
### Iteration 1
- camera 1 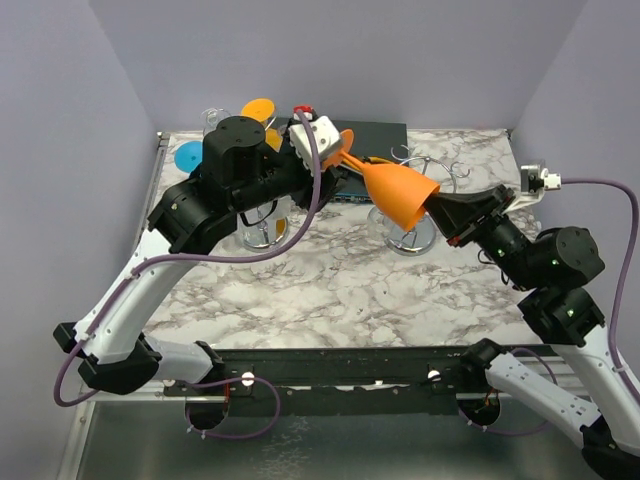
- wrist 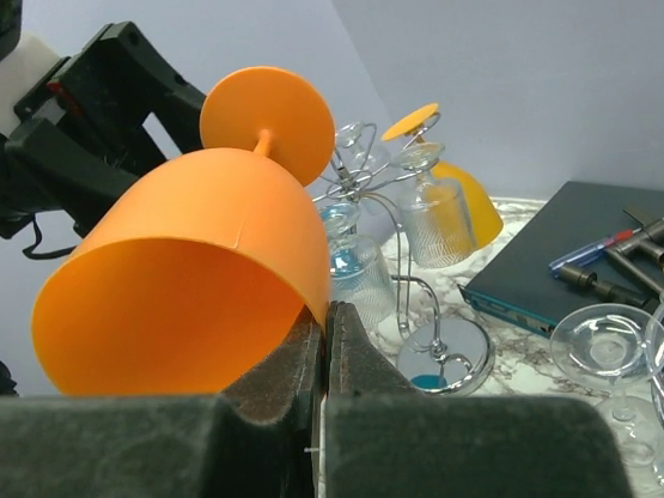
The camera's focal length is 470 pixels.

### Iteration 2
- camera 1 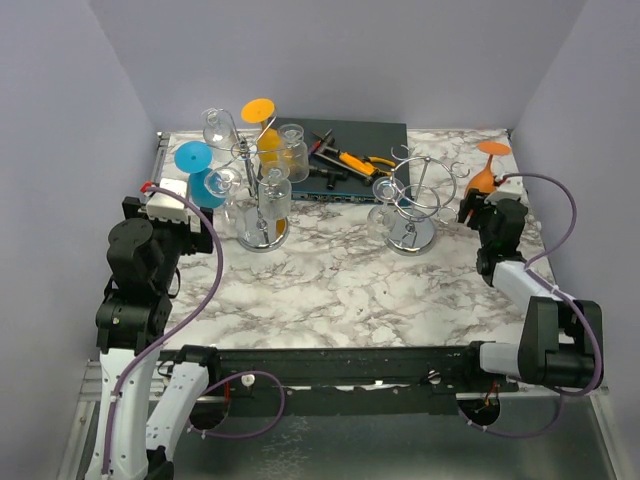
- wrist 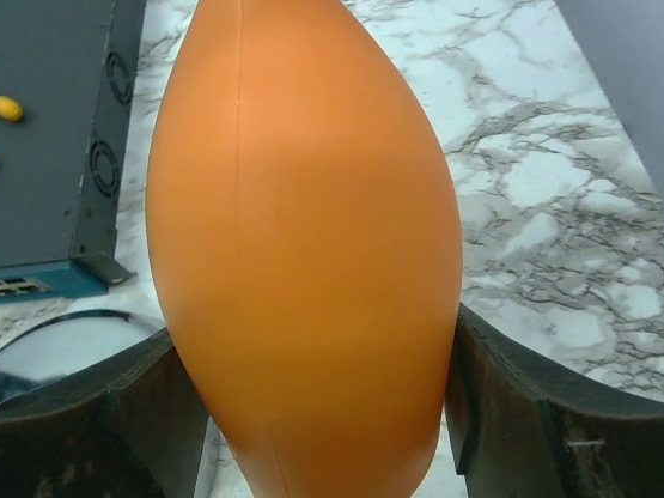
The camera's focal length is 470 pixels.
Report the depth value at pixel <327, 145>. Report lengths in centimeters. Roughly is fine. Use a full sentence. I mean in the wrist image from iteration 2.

The camera sees pixel <327, 145> at a depth of 8 cm.

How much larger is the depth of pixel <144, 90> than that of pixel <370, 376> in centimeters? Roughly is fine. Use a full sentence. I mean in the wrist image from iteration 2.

The camera's distance to pixel <144, 90> is greater than its distance to pixel <370, 376> by 28 cm.

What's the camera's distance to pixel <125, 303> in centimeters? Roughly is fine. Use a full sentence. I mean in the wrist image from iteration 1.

The scene depth at pixel <125, 303> is 16 cm.

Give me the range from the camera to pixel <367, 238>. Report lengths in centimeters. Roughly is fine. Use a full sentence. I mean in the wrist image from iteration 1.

From the lens, pixel <367, 238> is about 45 cm away.

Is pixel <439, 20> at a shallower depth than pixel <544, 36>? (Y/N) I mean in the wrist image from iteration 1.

N

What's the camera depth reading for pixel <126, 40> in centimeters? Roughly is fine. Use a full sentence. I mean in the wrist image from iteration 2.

Seen from the camera, pixel <126, 40> lies at a depth of 36 cm.

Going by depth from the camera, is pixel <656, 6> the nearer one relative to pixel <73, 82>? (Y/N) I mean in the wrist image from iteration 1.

N

